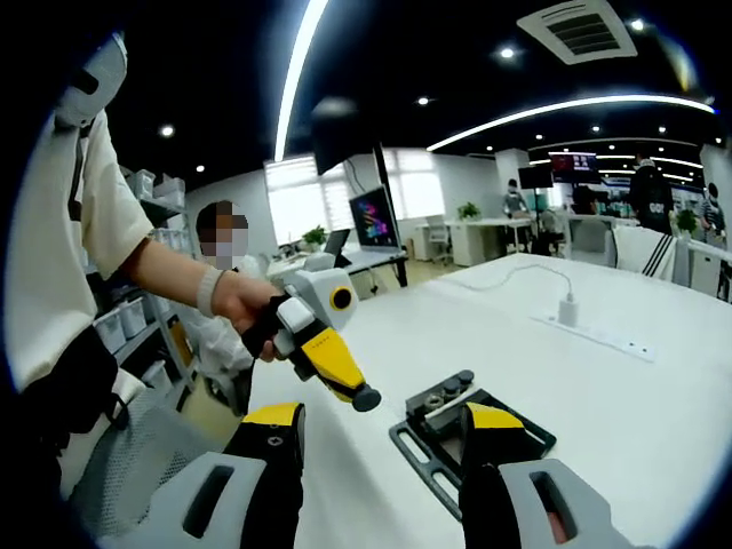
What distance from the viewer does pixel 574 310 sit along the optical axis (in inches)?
13.88

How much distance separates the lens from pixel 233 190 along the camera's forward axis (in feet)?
11.772

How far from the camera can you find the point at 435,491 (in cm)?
16.4

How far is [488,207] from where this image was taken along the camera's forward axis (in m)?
5.297

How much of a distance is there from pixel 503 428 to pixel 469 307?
21.01 inches

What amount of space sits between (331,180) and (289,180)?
0.789 m

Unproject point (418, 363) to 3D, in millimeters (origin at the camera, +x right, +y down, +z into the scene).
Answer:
(68, 120, 391)

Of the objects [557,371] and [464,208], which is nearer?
[557,371]

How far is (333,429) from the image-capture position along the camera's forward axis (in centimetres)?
27.3

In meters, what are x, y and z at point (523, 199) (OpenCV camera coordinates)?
(2.649, -1.670, 3.600)

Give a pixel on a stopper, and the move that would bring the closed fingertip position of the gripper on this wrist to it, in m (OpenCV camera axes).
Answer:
(367, 397), offset (-0.010, 0.000, 0.007)

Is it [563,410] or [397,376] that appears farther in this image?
[397,376]

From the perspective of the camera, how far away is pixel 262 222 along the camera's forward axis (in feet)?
12.749

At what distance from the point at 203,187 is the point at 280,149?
5.742ft

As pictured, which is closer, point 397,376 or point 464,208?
point 397,376

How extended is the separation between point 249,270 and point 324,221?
11.950 ft

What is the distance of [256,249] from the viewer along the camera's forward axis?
393.1cm

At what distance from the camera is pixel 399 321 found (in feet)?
1.861
